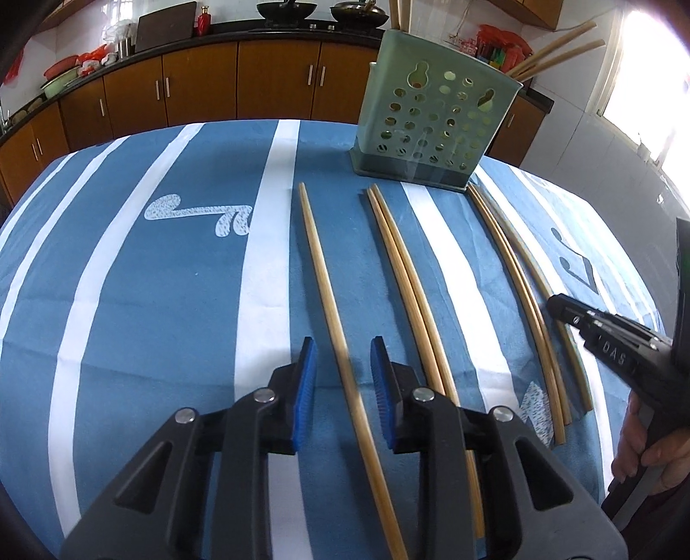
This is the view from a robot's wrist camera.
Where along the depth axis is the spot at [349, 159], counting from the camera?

25.9 cm.

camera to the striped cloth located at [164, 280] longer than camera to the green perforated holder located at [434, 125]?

No.

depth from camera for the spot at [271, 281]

15.3 cm.

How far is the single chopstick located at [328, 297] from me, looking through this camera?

14.9 cm.

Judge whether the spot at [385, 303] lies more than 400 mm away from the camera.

No.

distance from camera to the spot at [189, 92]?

86.9 cm.

